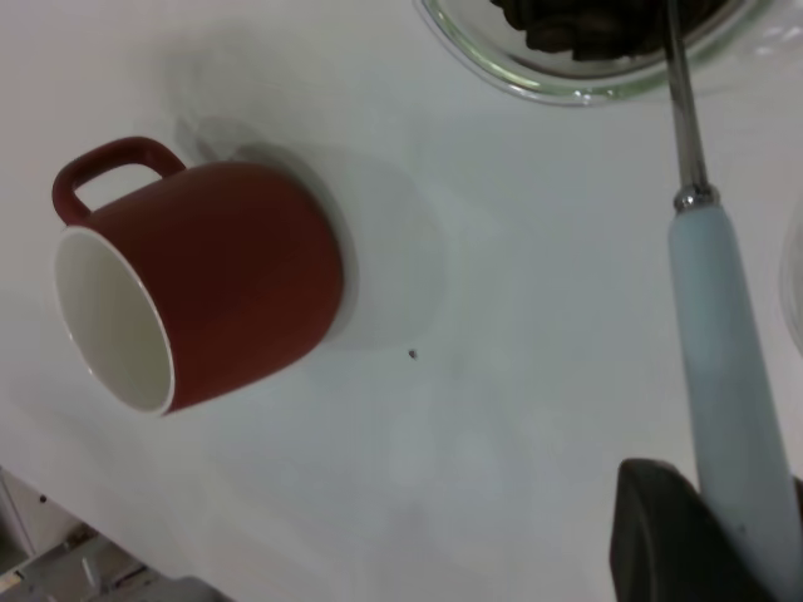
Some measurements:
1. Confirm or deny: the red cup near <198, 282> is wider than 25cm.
no
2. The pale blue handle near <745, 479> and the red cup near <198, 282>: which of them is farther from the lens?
red cup
